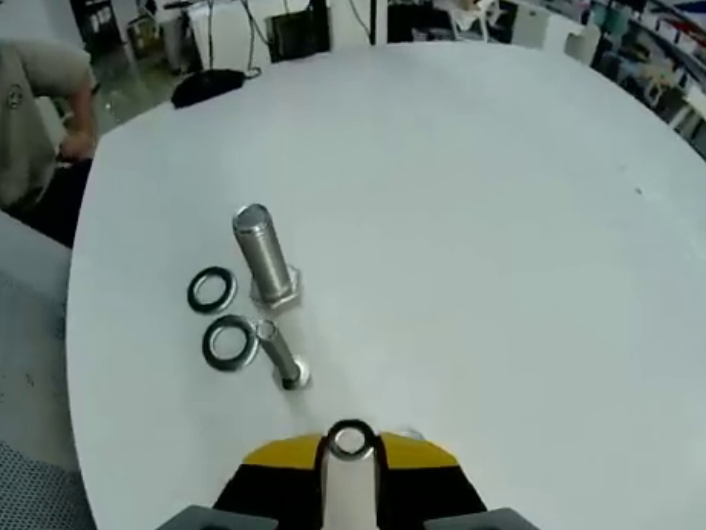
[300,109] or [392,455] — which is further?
[300,109]

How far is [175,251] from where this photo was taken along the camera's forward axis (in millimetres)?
219

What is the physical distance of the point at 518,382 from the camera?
0.523 feet

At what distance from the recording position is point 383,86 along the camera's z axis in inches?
14.83

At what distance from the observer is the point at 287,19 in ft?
5.08

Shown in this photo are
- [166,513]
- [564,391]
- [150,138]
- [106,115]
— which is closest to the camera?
[166,513]

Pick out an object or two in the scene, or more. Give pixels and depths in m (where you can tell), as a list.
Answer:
- small metal washer (351, 440): 0.117 m
- white table (530, 232): 0.226 m
- seated person (2, 86)
- thinner stud (281, 353): 0.129 m
- thick threaded stud (264, 251): 0.152 m

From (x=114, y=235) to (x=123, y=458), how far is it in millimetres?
196

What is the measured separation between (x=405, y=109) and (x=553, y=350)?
0.29m

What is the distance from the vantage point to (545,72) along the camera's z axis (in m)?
0.50

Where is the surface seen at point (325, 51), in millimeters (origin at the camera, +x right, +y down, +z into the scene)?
(-60, -535, 678)

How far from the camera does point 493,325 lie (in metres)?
0.18

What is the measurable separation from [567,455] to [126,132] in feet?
1.96

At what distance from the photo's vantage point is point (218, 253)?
216 millimetres

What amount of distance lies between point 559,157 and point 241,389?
37.5cm

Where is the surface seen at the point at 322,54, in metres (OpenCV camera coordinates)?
(-0.047, -0.367, 0.475)

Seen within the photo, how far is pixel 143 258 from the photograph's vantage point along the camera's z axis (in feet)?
0.71

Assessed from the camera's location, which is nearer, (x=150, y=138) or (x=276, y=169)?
(x=276, y=169)
